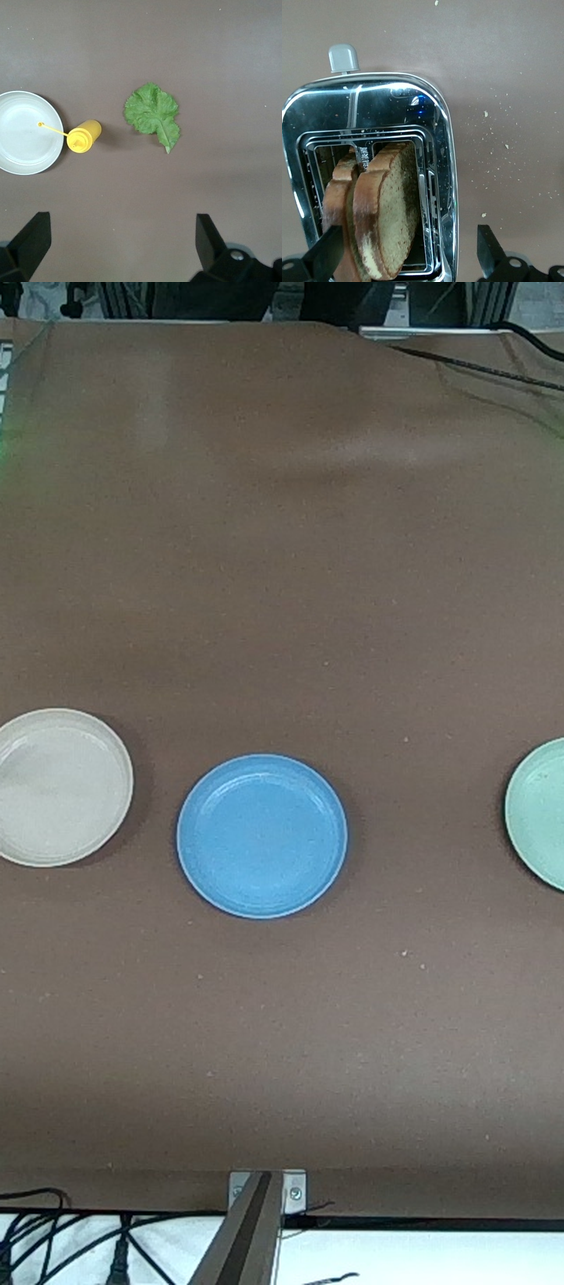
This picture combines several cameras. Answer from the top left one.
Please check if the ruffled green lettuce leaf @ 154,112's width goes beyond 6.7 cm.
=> Yes.
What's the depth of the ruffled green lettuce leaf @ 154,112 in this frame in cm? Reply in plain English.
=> The ruffled green lettuce leaf @ 154,112 appears at a camera distance of 57.4 cm.
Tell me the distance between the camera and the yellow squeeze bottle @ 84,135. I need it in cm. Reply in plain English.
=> The yellow squeeze bottle @ 84,135 appears at a camera distance of 44.6 cm.
